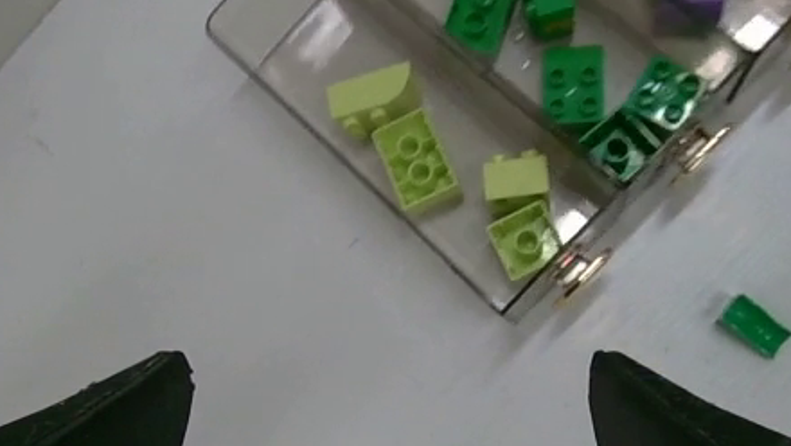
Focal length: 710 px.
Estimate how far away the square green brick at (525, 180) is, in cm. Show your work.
Physical span ≈ 3.3 cm
Opposite edges: (483, 188), (549, 177)
Span in pixels = sqrt((549 - 483)^2 + (188 - 177)^2) = 67 px
Depth = focal length * physical span / span in pixels = 710 * 3.3 / 67 = 35.0 cm
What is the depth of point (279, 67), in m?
0.427
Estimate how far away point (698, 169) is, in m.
0.363
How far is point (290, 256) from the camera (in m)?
0.410
